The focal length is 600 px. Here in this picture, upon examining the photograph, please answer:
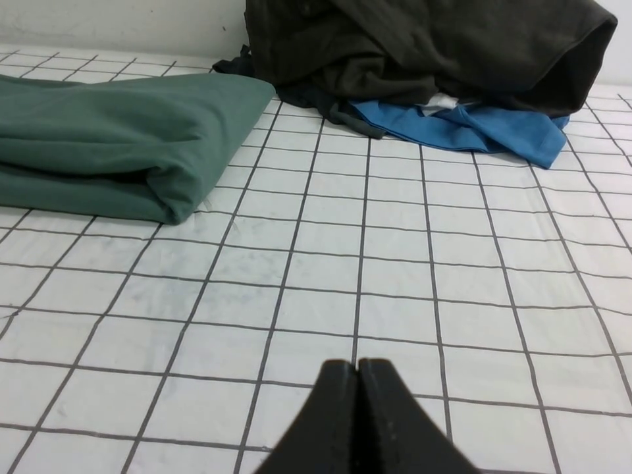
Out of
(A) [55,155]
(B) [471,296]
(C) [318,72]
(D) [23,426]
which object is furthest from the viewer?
(C) [318,72]

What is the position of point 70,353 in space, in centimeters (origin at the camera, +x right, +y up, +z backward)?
(-13.1, -6.2, -32.4)

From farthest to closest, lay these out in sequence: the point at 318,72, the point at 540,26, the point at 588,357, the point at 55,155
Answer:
the point at 318,72, the point at 540,26, the point at 55,155, the point at 588,357

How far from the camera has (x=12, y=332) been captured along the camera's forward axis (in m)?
0.336

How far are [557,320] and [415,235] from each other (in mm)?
117

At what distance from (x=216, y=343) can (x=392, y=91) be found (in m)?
0.350

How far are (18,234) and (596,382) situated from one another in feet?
1.226

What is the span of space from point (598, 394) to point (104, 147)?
1.171 feet

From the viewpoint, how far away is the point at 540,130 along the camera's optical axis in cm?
56.0

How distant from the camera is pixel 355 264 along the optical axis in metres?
0.397

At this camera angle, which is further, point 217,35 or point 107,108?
point 217,35

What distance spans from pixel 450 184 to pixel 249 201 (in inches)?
6.60

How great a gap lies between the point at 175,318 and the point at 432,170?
0.272m

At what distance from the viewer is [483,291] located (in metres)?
0.375

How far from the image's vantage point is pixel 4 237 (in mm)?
412

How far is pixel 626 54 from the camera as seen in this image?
2.311ft

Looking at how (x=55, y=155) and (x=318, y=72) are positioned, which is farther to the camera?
(x=318, y=72)

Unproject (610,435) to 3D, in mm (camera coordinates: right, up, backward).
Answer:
(142, -96, -284)

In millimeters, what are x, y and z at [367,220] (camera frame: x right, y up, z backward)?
(38, 12, -444)

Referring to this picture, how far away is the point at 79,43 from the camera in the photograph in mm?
769

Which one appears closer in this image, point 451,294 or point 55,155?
point 451,294

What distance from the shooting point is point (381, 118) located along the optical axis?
0.589m

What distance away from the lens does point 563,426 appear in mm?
288
